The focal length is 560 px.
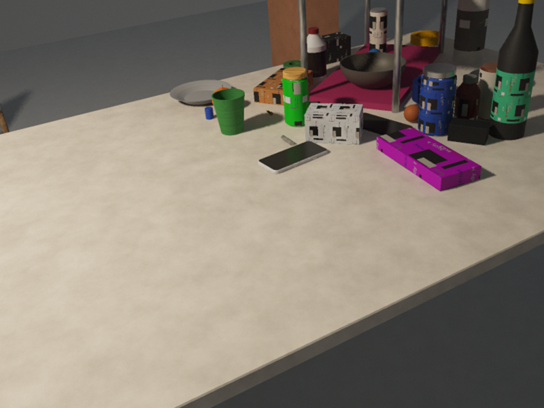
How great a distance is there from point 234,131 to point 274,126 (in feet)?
0.34

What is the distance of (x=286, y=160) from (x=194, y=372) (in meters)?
0.59

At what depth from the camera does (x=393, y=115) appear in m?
1.40

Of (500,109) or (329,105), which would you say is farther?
(329,105)

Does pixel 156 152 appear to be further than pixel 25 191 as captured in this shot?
Yes

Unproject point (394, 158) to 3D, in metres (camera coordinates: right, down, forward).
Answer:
(0.258, -0.096, 1.185)

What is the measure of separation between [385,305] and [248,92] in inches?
37.79

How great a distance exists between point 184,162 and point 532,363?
116.0 centimetres

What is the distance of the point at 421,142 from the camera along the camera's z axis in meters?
1.19

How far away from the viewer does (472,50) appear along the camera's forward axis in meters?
1.65

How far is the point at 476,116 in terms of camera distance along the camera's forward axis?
1.30 m

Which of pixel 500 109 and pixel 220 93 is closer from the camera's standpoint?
pixel 500 109

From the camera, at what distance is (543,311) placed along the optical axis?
1798mm

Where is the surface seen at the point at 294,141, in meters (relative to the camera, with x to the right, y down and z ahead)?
(0.052, -0.147, 1.308)

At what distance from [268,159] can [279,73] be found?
1.588 feet

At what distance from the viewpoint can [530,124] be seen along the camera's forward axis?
1.29 metres

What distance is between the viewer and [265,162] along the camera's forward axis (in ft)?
3.96

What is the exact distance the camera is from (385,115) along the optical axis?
4.576 ft

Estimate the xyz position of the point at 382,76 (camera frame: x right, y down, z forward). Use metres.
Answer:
(0.286, -0.330, 1.449)

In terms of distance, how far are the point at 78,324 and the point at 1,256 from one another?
268mm

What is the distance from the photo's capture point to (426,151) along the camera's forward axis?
1150 mm
